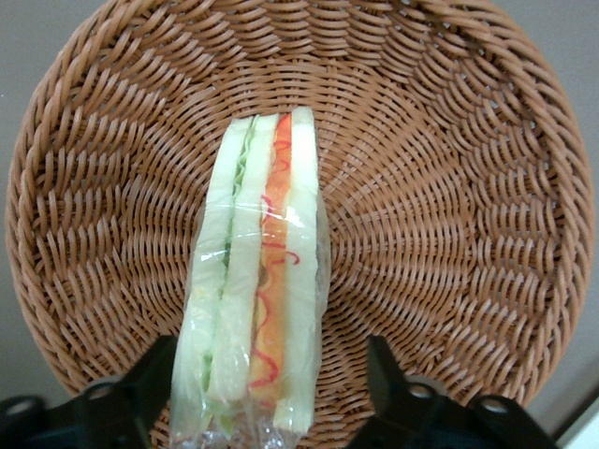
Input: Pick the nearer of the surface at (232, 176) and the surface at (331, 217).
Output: The surface at (232, 176).
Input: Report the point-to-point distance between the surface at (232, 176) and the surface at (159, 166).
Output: 7.5cm.
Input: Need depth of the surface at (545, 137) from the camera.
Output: 16.5cm.
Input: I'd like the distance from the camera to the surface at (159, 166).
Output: 21.6cm.
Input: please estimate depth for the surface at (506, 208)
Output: 20.0cm.
